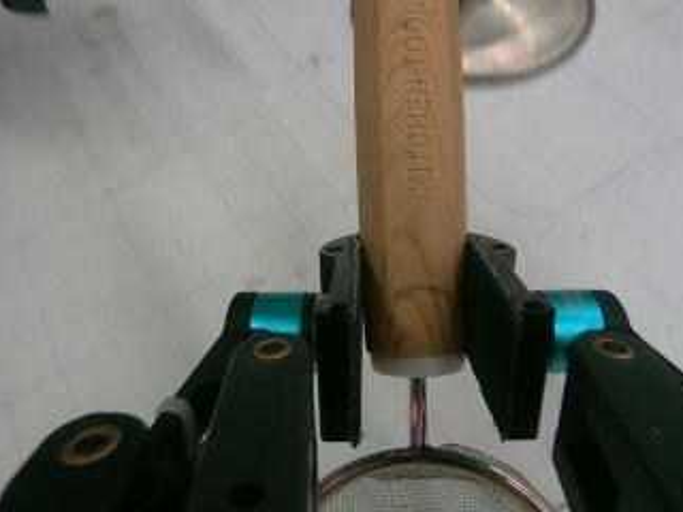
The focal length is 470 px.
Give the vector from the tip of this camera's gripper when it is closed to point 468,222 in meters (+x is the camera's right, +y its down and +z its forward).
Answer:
(0.045, -0.022, 0.102)

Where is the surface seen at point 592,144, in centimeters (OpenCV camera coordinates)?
(12.6, -5.6, 22.6)

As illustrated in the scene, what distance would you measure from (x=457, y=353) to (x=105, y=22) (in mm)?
336

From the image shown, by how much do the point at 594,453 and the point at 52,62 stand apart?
35.8 cm

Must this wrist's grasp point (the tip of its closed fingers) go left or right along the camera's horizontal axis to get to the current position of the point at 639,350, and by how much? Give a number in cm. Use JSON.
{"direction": "right", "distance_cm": 2.9}

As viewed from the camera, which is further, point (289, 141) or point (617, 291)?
point (289, 141)

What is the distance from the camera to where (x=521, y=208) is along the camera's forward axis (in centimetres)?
21.4

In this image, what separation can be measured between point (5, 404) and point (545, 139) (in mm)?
275

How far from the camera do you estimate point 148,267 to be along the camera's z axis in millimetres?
223

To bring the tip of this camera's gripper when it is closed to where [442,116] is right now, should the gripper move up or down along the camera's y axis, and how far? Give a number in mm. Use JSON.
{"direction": "up", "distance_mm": 37}

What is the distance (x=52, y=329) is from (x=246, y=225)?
0.321ft

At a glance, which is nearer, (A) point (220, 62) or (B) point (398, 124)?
(B) point (398, 124)

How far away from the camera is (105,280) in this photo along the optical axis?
0.731ft

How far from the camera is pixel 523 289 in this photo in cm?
7.8

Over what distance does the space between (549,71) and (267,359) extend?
0.827 ft

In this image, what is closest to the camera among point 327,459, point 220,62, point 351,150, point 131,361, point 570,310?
point 570,310

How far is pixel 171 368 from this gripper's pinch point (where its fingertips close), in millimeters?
129

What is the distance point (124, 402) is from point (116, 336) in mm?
30

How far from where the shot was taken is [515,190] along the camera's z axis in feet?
0.717

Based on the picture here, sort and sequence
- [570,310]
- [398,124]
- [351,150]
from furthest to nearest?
[351,150] > [398,124] > [570,310]

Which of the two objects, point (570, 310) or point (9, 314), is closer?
point (570, 310)

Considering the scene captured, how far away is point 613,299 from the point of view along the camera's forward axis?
8.1cm

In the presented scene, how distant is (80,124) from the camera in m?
0.274

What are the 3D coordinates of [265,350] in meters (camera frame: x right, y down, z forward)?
(-0.011, 0.014, 0.071)

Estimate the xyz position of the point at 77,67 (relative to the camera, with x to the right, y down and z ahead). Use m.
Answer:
(-0.165, -0.119, 0.298)

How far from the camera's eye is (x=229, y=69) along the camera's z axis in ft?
0.925

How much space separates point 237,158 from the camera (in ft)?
0.814
